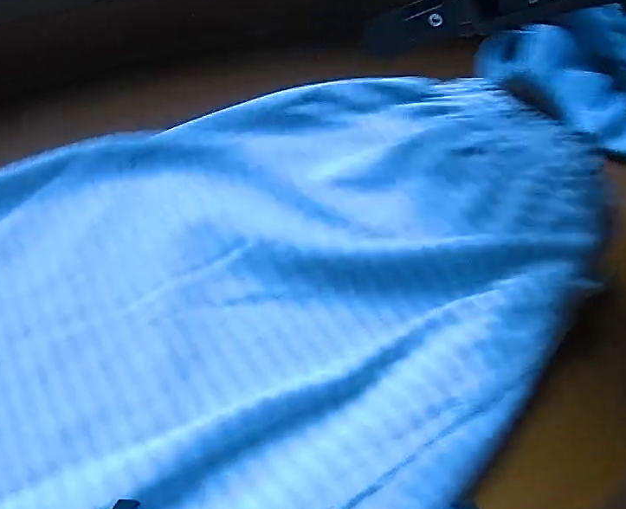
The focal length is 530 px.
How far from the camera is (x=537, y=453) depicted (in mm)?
150

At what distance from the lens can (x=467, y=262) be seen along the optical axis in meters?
0.19

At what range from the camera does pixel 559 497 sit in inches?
5.46

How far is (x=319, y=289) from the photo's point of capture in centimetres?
17.6

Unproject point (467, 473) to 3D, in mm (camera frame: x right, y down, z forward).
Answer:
(44, 60, 136)

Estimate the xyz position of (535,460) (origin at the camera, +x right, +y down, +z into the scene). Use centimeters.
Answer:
(7.0, 6.2, 14.7)

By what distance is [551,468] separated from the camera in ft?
0.48

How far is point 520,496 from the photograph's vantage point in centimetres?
13.8

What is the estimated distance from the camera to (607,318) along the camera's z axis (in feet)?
0.64

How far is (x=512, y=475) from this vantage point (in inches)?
5.62

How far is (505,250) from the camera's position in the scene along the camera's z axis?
0.629 feet

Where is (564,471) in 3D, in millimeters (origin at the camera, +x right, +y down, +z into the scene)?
(81, 65, 146)
